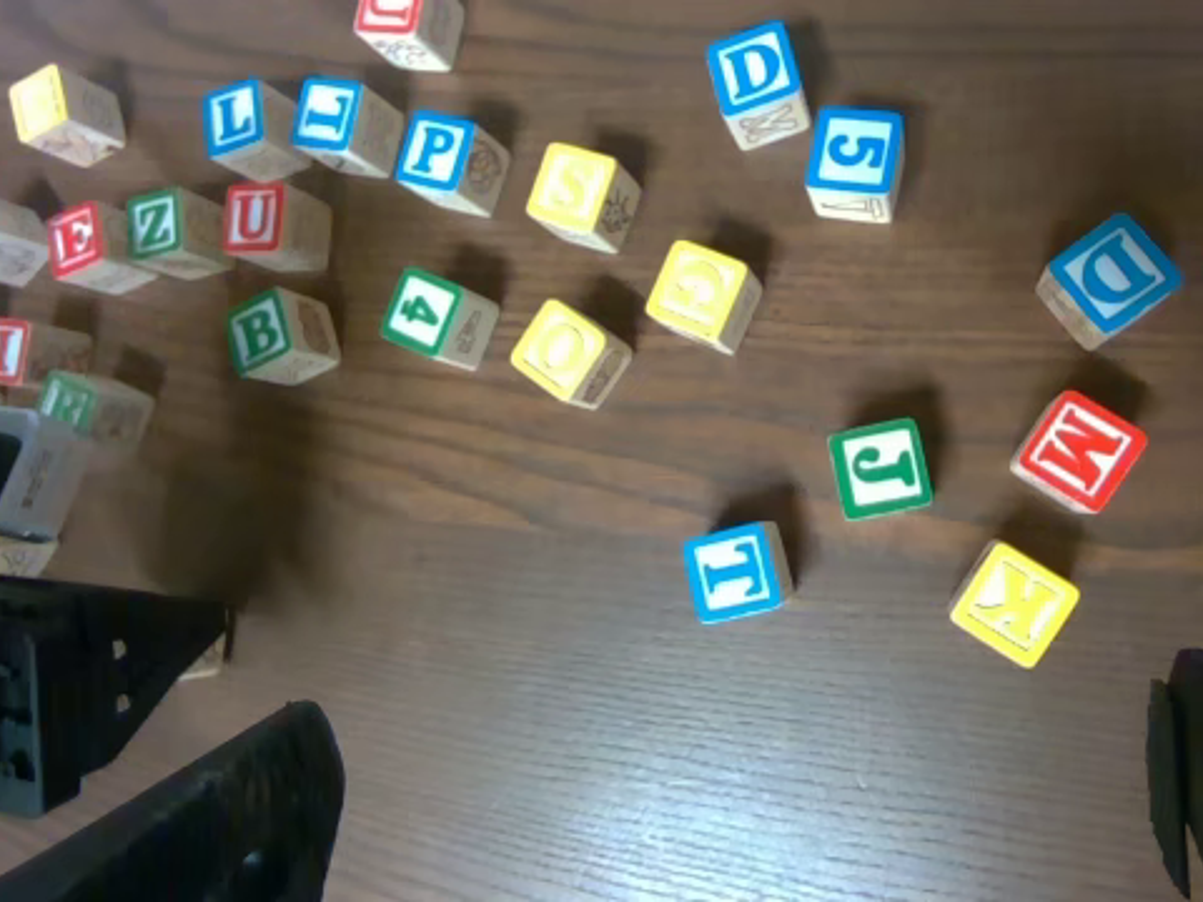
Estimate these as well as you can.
**Question:** From this photo, how wide is the yellow block at 1016,602?
**Answer:** Around 1.2 inches, I'd say.

**Question:** how far apart the yellow block at 1016,602 and the cube at 1111,276
**Answer:** Best guess: 4.3 inches.

